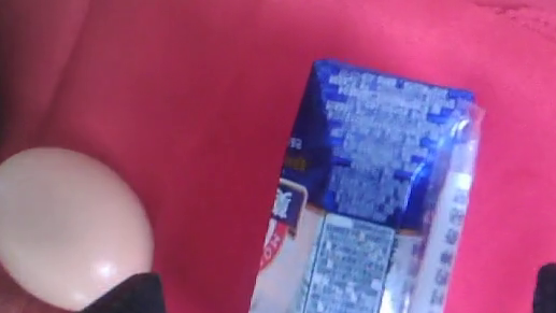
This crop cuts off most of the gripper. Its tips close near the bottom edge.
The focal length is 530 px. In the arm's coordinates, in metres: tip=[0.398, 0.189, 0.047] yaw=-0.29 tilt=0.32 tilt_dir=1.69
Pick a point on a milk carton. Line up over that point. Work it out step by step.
Milk carton: at (366, 246)
Going straight down, the gripper lands at: (353, 292)
Gap right in the picture ≈ 0.003 m
Gap up in the picture ≈ 0.011 m
Picture right, in the arm's axes = (cos(yaw), sin(yaw)) = (cos(-0.29), sin(-0.29)) = (0.958, -0.286)
Picture up, in the arm's axes = (-sin(yaw), cos(yaw)) = (0.286, 0.958)
Move = gap right × picture right + gap up × picture up = 0.003 × (0.958, -0.286) + 0.011 × (0.286, 0.958) = (0.006, 0.010) m
Target = tip + move = (0.398, 0.189) + (0.006, 0.010) = (0.404, 0.199) m
Length of the move = √(0.006² + 0.010²) = 0.012 m
Lined up already (within 0.02 m)? 0.012 < 0.02, so yes
